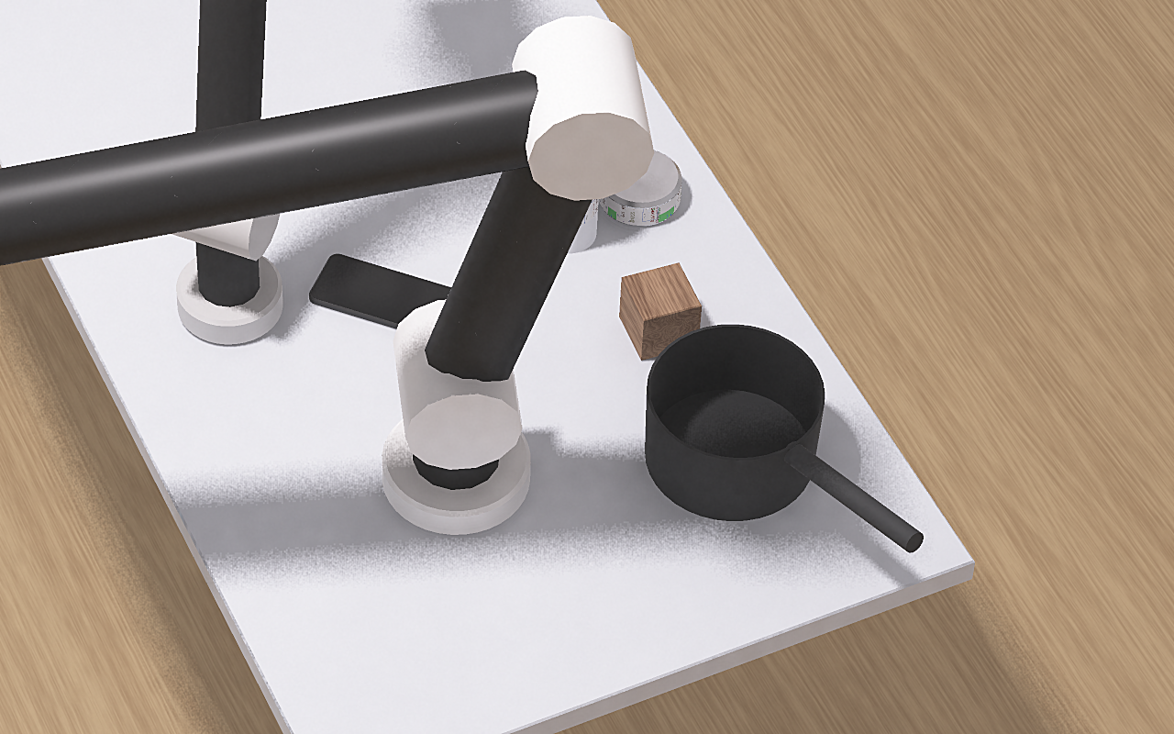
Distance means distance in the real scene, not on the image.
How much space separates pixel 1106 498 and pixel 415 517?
3.998 ft

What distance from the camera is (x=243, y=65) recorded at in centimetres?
350.7

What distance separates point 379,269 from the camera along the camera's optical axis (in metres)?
3.79

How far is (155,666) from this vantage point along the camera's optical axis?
4298 millimetres

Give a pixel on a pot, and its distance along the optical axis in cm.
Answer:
(745, 429), 367.3 cm

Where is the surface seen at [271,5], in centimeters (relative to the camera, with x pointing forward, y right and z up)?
(404.2, -33.8, 38.7)

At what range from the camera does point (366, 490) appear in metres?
3.61

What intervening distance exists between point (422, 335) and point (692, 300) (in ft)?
1.08

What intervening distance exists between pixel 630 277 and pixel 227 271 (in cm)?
39.6

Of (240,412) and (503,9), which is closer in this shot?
(240,412)

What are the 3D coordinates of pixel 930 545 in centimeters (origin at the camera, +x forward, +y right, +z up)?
(359.2, 32.7, -17.0)

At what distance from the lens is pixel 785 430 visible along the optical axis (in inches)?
144.63

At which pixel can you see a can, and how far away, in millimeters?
(647, 195), 3830 millimeters

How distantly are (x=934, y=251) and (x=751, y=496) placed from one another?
1244mm

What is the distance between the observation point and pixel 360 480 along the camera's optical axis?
3.62 m

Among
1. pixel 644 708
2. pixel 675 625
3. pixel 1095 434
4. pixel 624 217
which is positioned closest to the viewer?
pixel 675 625

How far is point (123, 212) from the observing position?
3230 mm

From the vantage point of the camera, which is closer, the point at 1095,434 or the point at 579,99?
the point at 579,99

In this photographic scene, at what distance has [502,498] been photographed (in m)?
3.57
